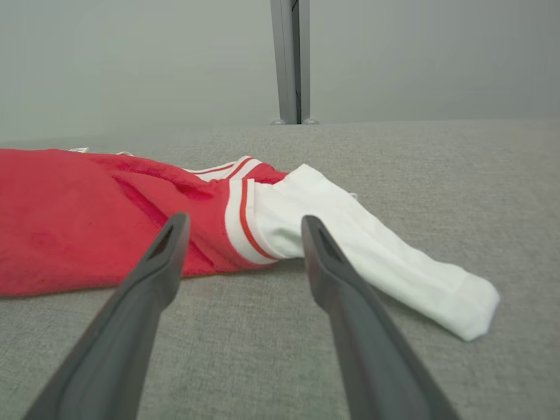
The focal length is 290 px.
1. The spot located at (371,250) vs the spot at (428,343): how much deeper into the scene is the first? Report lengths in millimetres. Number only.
25
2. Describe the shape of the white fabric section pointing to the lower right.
It is a long, narrow strip with a blunt end.
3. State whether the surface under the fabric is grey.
Yes, the surface under the fabric is grey.
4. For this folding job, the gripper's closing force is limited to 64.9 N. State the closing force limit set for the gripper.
64.9 N
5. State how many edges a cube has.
A cube has twelve edges.
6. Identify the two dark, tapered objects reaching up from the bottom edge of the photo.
They are the fingers of a gripper.
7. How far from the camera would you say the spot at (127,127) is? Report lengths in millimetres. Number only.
694
